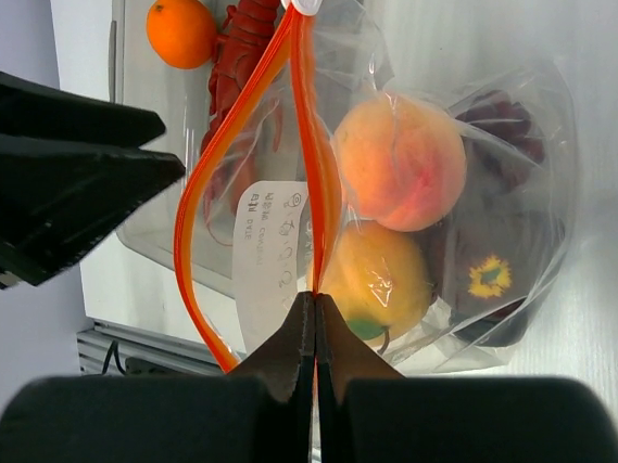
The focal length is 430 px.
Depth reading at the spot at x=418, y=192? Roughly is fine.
0.23 meters
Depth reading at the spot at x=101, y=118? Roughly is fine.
0.23 meters
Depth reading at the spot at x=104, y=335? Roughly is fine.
0.79 meters
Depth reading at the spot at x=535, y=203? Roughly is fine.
0.30 meters
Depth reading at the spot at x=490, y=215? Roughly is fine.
0.29 meters
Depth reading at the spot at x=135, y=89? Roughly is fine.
0.51 meters
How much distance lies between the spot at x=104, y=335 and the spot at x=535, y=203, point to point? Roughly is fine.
0.76 meters
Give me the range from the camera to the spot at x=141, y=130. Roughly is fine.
0.24 meters
